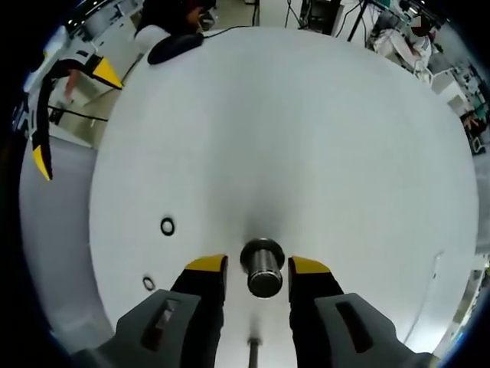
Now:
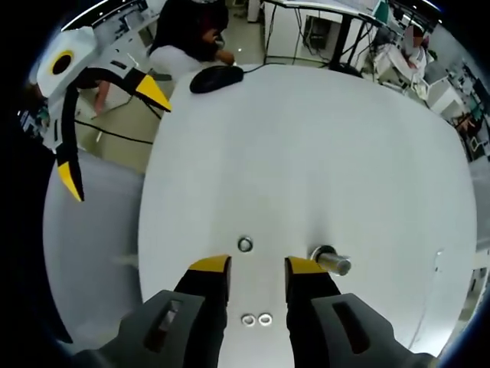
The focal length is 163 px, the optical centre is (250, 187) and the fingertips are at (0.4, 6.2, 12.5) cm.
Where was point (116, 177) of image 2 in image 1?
[78, 158]
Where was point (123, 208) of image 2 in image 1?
[81, 188]
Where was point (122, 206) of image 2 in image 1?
[79, 185]
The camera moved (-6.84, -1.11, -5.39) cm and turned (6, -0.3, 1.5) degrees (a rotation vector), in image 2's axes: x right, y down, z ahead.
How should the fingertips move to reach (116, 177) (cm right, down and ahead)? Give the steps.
In image 1: (78, 158)
Lens distortion: too large to triangulate
Estimated depth ≈ 19.4 cm
Right of the camera ≈ -21.3 cm
Down from the camera ≈ -1.7 cm
Offset = (right, down, depth) - fingertips = (-21.3, -1.7, 19.4) - (0.4, 6.2, 12.5) = (-21.7, -7.9, 6.9) cm
Would closing now pinch that exact spot? no
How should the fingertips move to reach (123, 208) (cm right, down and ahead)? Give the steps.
In image 1: (81, 188)
Lens distortion: too large to triangulate
Estimated depth ≈ 20.7 cm
Right of the camera ≈ -20.9 cm
Down from the camera ≈ 3.5 cm
Offset = (right, down, depth) - fingertips = (-20.9, 3.5, 20.7) - (0.4, 6.2, 12.5) = (-21.3, -2.7, 8.2) cm
Would closing now pinch that exact spot? no
